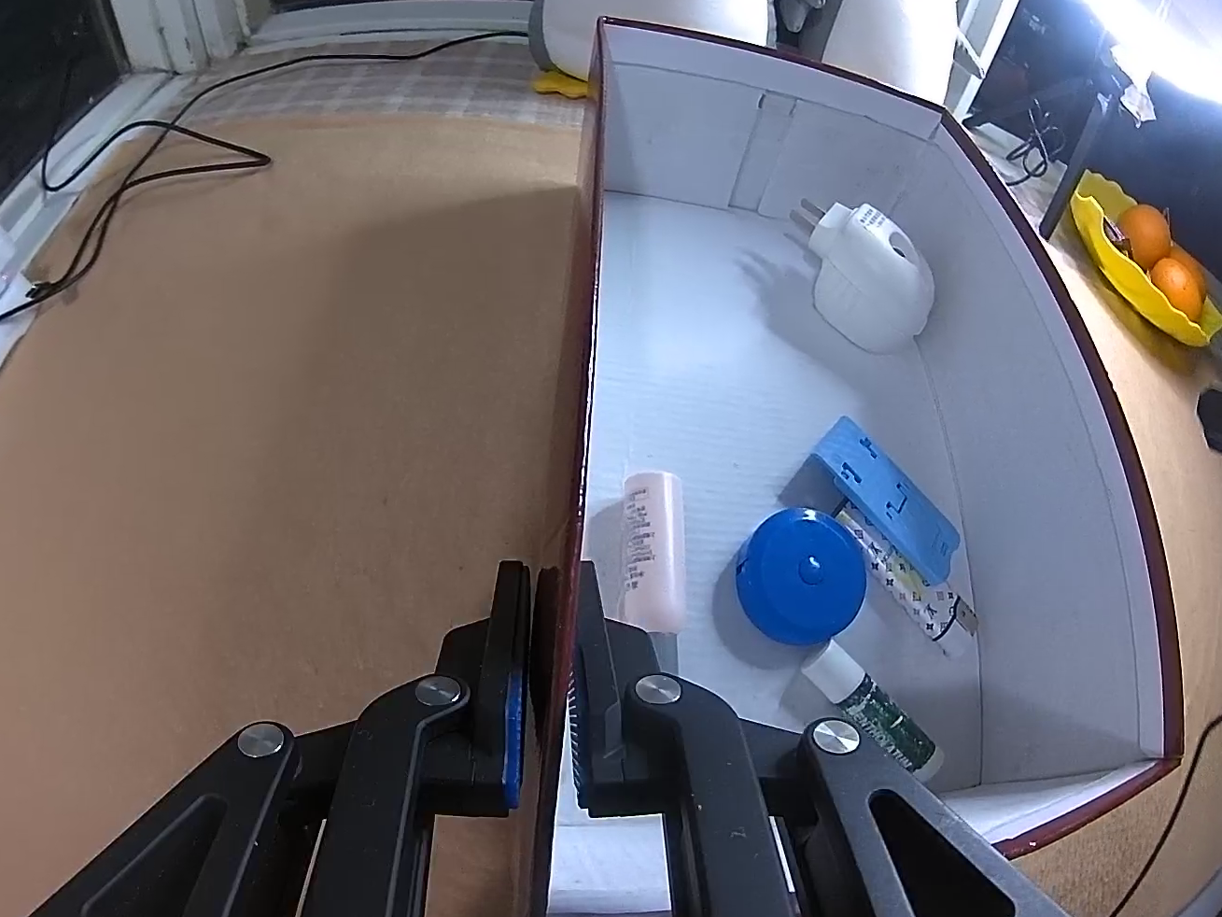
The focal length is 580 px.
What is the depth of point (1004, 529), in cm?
17.7
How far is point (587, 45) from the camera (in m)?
0.325
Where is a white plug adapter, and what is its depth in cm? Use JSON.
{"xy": [871, 277], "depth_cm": 22.4}
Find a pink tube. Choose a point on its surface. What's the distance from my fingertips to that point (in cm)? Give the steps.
Where the fingertips would meet: at (545, 581), depth ≈ 13.1 cm
Pink tube: at (656, 548), depth ≈ 17.9 cm
Forward = object depth - fingertip depth = 17.9 - 13.1 = 4.8 cm
Right of the fingertips ≈ 3.5 cm
Down from the fingertips ≈ 0.3 cm
Distance = sqrt(forward^2 + right^2 + down^2) = sqrt(4.8^2 + 3.5^2 + 0.3^2) = 5.9 cm
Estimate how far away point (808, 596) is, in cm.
17.7
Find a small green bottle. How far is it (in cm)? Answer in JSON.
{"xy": [876, 712], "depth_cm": 15.5}
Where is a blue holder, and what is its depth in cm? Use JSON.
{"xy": [885, 497], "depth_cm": 19.7}
